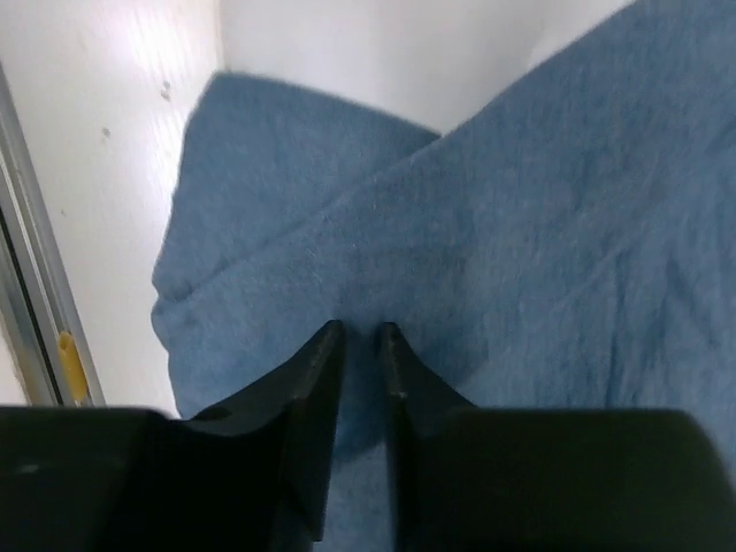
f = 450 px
Prompt: Which is nearer in depth, point x=491, y=436 or point x=196, y=185?
Response: point x=491, y=436

Prompt: Identify whichever of point x=150, y=381 and point x=712, y=25 lies farther from the camera.
Response: point x=150, y=381

Prompt: Please determine how far apart point x=196, y=185 and point x=712, y=25 are.
Response: 17.9 centimeters

Prompt: I want to know how far point x=313, y=71 is from the camera.
Response: 15.5 centimeters

Prompt: Camera-to-point x=61, y=263 range?
Response: 25.5 centimeters

Prompt: Give me the range from the camera to point x=285, y=135.
Response: 15.3 centimeters

